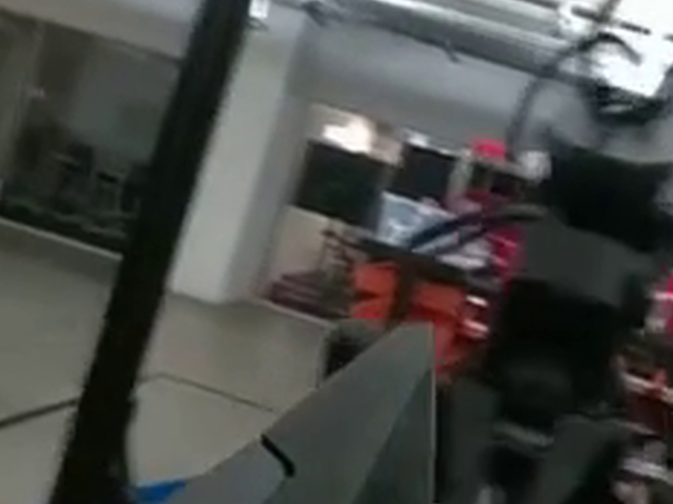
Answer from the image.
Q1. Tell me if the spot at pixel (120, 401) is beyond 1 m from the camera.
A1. no

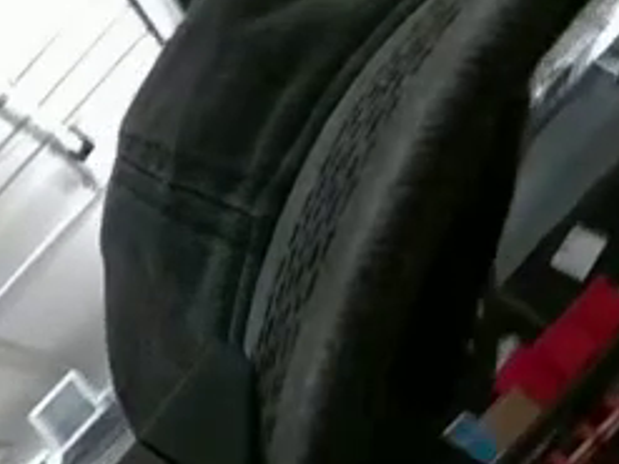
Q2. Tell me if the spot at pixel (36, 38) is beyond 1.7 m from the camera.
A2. yes

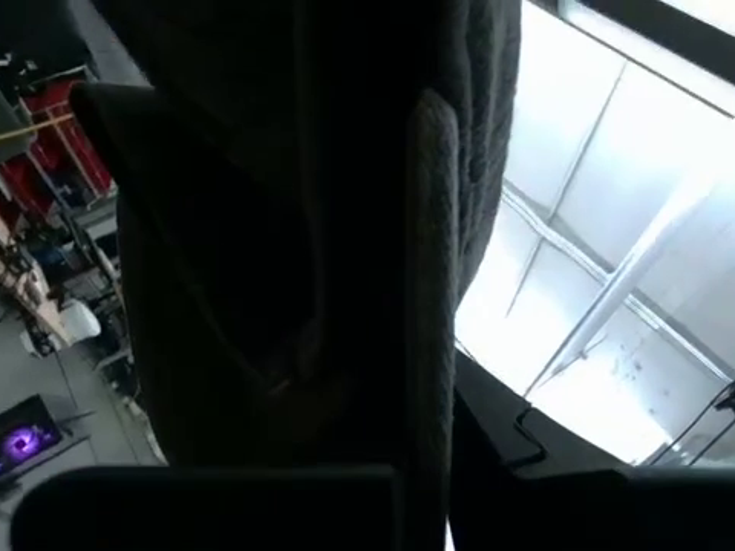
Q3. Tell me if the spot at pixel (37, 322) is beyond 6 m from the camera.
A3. no

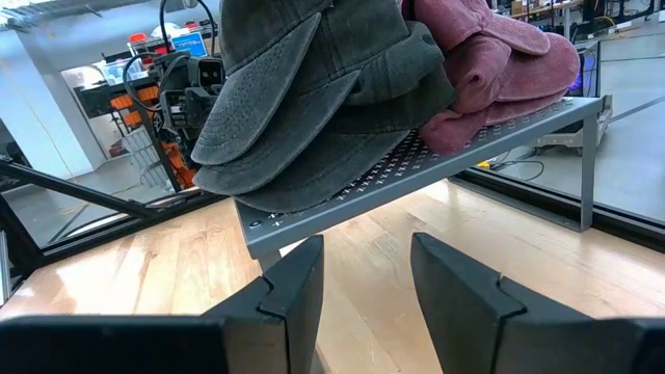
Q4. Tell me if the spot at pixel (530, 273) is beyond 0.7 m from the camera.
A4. no

